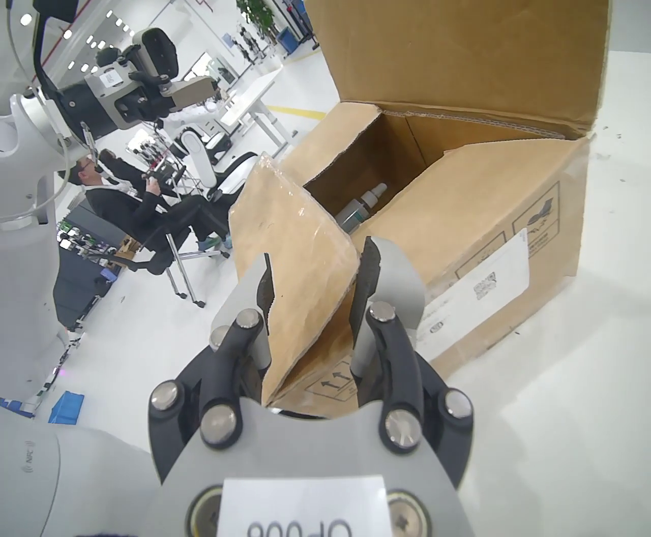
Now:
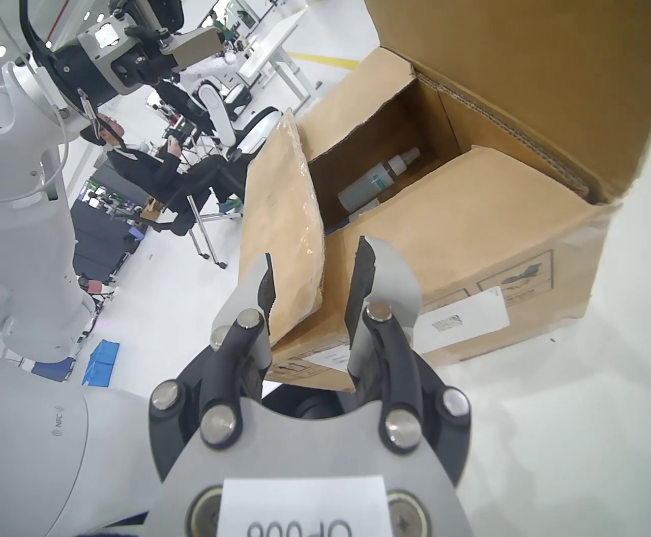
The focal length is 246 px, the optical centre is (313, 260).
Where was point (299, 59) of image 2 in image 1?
[276, 111]
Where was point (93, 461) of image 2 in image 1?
[65, 503]
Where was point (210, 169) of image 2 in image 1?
[190, 208]
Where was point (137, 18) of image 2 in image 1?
[138, 66]
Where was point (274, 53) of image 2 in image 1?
[253, 105]
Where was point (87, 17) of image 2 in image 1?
[72, 65]
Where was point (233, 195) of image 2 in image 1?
[213, 233]
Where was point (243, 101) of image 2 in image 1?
[224, 147]
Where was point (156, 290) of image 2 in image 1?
[127, 335]
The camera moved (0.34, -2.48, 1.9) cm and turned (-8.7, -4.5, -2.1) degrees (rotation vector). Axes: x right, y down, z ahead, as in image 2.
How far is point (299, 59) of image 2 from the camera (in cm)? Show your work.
Match in image 1: (276, 111)
Lens distortion: too large to triangulate
Depth by eye ≈ 341.1 cm
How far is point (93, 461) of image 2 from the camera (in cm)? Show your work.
Match in image 1: (65, 503)
Lens distortion: too large to triangulate
Depth by eye ≈ 27.9 cm
